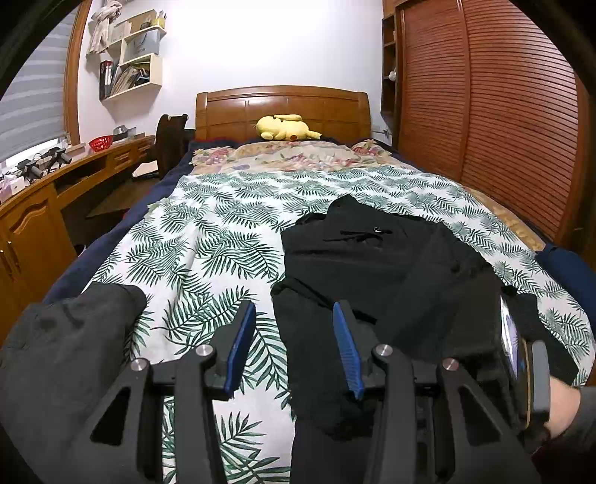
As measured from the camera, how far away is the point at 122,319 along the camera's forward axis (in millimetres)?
217

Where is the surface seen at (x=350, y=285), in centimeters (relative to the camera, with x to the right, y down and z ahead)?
(8.5, 5.9, 34.9)

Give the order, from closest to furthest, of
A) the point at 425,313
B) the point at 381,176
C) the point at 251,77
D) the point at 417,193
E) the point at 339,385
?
the point at 339,385
the point at 425,313
the point at 417,193
the point at 381,176
the point at 251,77

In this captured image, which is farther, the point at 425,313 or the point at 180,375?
the point at 425,313

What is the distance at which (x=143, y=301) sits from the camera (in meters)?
0.286

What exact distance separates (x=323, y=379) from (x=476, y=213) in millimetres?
736

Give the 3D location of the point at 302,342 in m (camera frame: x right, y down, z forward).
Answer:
(0.008, 0.112, 0.254)

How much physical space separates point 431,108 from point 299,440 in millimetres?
1636

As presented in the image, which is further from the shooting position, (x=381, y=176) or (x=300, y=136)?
(x=300, y=136)

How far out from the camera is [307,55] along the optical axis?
1425 mm

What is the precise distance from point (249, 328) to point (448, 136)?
143.3cm

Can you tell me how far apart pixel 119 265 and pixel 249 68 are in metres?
1.829

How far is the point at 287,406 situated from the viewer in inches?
7.97

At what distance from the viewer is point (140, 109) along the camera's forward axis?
139.6 cm

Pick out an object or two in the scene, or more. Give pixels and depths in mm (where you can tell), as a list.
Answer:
- dark grey garment (63,353)
- yellow plush (285,126): 1476 mm
- large black garment (380,267): 398 mm
- leaf-print bedspread (224,231): 520 mm

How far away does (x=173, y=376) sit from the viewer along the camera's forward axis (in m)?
0.064

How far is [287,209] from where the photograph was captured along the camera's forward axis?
0.644 metres

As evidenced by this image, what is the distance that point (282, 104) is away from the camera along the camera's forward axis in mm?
1565
